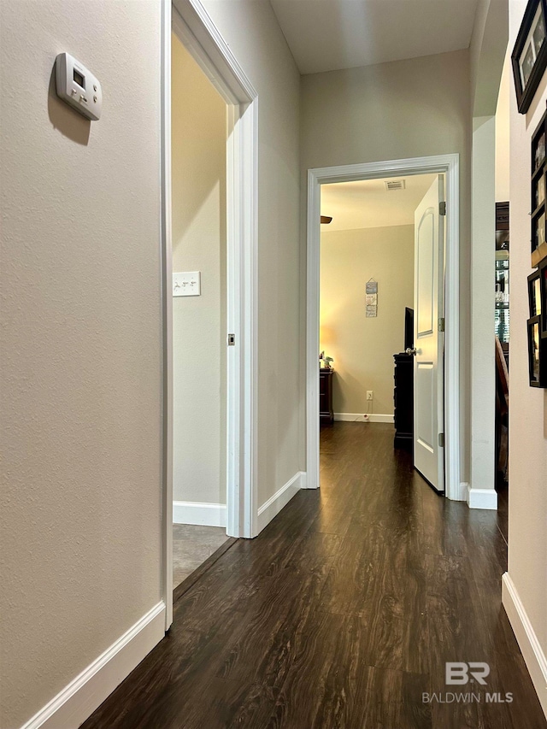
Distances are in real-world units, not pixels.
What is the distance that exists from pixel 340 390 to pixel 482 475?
4040mm

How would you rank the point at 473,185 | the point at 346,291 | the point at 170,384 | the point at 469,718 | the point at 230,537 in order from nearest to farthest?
1. the point at 469,718
2. the point at 170,384
3. the point at 230,537
4. the point at 473,185
5. the point at 346,291

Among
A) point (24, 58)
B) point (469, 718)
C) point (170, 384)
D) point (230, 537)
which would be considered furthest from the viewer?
point (230, 537)

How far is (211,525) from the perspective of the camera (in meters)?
2.48

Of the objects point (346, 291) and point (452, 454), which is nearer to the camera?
point (452, 454)

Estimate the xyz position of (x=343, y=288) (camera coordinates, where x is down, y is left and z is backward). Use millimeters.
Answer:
(-1058, -969, -6773)

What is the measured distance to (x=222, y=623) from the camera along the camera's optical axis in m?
1.51

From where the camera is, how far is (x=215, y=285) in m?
2.48

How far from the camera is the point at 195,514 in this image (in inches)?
98.9

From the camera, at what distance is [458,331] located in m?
2.90

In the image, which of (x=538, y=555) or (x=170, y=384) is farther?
(x=170, y=384)

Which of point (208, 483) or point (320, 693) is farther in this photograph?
point (208, 483)

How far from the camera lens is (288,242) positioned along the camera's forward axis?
291cm

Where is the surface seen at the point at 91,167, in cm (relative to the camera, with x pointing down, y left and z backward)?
(-46, 42, -113)

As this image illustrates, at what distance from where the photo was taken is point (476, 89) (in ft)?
8.58

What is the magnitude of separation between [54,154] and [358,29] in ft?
8.07

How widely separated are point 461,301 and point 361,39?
5.38ft

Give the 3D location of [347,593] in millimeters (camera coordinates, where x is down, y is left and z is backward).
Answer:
(804, -260, -1710)

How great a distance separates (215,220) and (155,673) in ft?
6.42

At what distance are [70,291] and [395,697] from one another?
1.21m

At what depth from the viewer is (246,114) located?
2.25m

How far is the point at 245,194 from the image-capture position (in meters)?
2.23

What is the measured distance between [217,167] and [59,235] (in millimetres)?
1638
